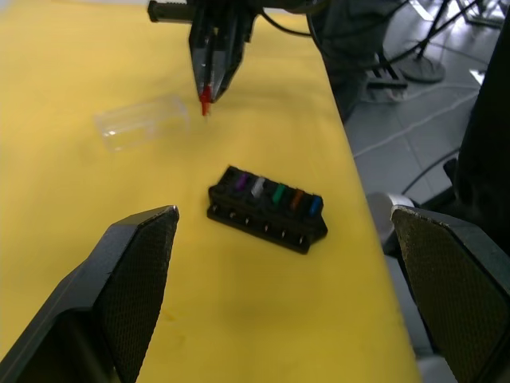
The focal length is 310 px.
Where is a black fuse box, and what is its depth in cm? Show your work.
Position in the image: (268, 209)
Edges: (211, 187), (327, 231)
Size in the image = √((327 - 211)² + (231 - 187)²) = 124 px
Physical size ≈ 10.1 cm
Depth = focal length · physical size / size in the image = 310 · 10.1 / 124 = 25.2 cm
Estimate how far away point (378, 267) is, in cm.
25.4
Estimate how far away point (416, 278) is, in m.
0.087
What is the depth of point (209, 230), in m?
0.272
